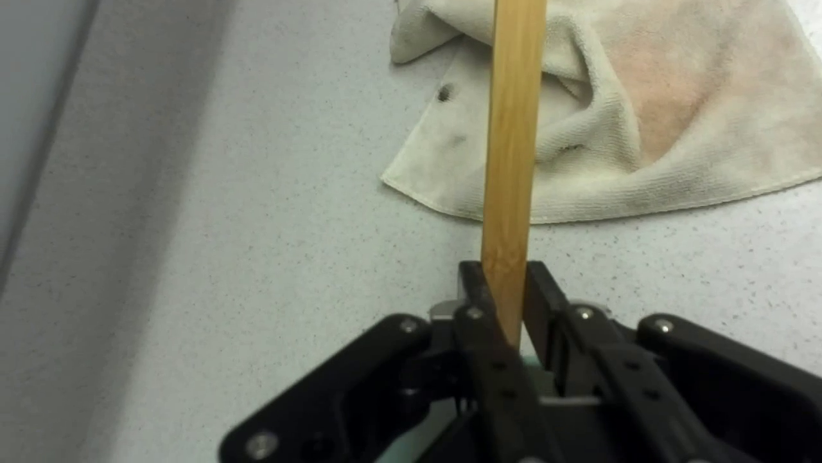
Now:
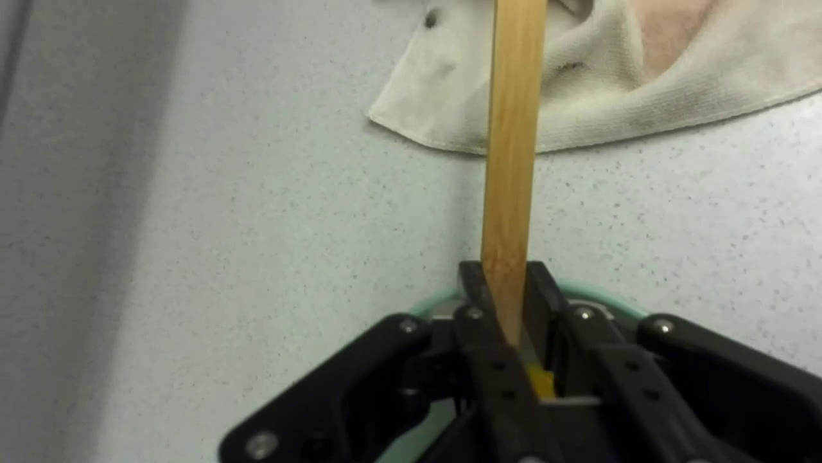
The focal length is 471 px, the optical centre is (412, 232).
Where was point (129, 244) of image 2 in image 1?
[148, 284]
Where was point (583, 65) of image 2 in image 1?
[584, 147]
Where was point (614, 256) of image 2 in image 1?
hidden
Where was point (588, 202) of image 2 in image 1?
[587, 274]
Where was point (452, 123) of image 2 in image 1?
[461, 191]
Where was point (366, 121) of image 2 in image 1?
[380, 183]
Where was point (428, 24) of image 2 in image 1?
[441, 98]
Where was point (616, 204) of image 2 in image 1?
[614, 278]
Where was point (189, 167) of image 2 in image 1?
[211, 215]
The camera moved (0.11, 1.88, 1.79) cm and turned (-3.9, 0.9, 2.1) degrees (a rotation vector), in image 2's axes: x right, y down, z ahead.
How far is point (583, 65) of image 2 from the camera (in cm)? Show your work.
In image 1: (584, 147)
Lens distortion: small
With the camera's turn undone = (584, 147) rotated by (3.9, -0.9, -2.1) degrees = (574, 108)
Parallax in y = 108 − 65 = 43 px
Pixels from centre = 108 − 232 = -124 px
Depth = (focal length × move down − pixels from centre × move ahead) ÷ parallax = (471 × 1.88 − (-124) × 1.79) ÷ 43 = (885.48 − (-221.96)) ÷ 43 = 1107.44 ÷ 43 = 25.8 cm
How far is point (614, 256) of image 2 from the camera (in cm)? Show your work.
In image 1: hidden, so can't triangulate
Depth ≈ 25.3 cm
